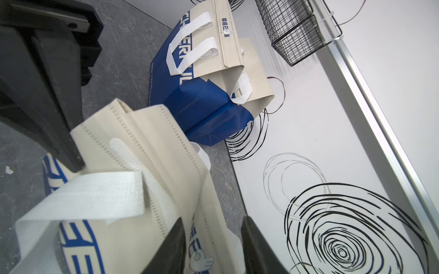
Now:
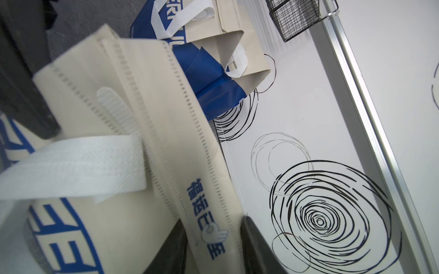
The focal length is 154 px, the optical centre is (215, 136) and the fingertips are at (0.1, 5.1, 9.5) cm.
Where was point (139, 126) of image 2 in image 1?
[140, 164]
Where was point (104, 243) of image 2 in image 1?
[110, 259]
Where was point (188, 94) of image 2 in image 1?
[182, 138]
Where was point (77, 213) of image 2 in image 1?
[93, 231]
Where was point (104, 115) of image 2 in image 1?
[115, 156]
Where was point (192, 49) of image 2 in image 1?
[199, 82]
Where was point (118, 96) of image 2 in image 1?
[124, 144]
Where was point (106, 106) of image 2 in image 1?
[116, 150]
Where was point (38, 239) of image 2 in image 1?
[64, 250]
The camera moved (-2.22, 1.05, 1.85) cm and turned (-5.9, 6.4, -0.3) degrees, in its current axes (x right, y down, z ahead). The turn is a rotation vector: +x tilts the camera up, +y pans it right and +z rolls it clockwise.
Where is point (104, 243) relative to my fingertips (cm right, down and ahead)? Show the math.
Match in image 1: (110, 259)
Lens distortion: small
With the camera's turn undone = (110, 259) rotated by (5.9, -6.4, 0.3) degrees = (91, 243)
Shift in x = 91 - 104 = -13 px
Pixels from centre = 91 - 215 = -124 px
Depth = (focal length * move right - pixels from centre * move ahead) / shift = (154 * (-2.22) - (-124) * 1.85) / (-13) = (-341.88 - (-229.4)) / (-13) = -112.48 / (-13) = 8.7 cm
Right of the camera ≈ -6.3 cm
Down from the camera ≈ 5.7 cm
From the fingertips = (right, down, depth) - fingertips = (-6.3, 5.7, 8.7) - (0.1, 5.1, 9.5) = (-6.4, 0.6, -0.8) cm
Between the fingers? no
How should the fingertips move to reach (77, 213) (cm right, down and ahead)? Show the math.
Match in image 1: (93, 231)
Lens distortion: small
With the camera's turn undone = (93, 231) rotated by (5.9, -6.4, 0.3) degrees = (70, 218)
Shift in x = 70 - 77 = -7 px, too small to triangulate
Estimated depth ≈ 8.9 cm
Right of the camera ≈ -8.0 cm
Down from the camera ≈ 4.2 cm
From the fingertips = (right, down, depth) - fingertips = (-8.0, 4.2, 8.9) - (0.1, 5.1, 9.5) = (-8.1, -0.9, -0.6) cm
Between the fingers? no
